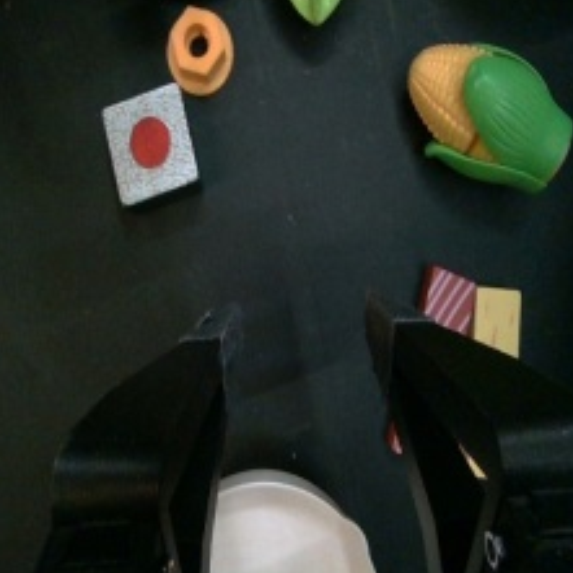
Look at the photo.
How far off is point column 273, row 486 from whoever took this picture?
190mm

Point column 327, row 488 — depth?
210mm

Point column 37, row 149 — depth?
199mm

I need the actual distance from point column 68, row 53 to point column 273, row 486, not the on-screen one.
189mm

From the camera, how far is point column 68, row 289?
199mm

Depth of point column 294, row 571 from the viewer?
201mm

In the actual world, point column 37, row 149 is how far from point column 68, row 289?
55mm

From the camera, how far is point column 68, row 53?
201mm

